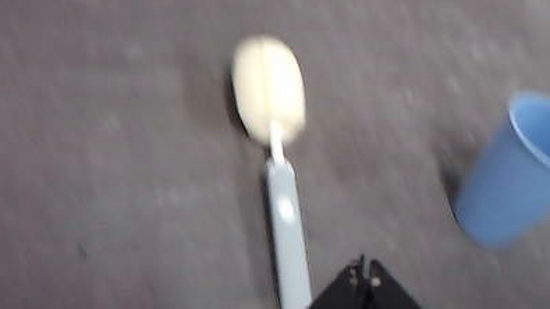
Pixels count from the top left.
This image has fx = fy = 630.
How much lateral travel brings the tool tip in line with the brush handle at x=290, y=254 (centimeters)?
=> left by 4.7 centimeters
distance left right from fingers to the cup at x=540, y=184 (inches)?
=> right by 4.8 inches
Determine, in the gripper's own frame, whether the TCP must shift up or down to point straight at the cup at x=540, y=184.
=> down
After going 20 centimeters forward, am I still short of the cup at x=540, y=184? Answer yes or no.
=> yes
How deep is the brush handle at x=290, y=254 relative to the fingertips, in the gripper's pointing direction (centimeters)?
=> about 23.7 centimeters
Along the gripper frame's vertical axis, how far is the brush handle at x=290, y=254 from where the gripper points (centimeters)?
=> down by 12.7 centimeters
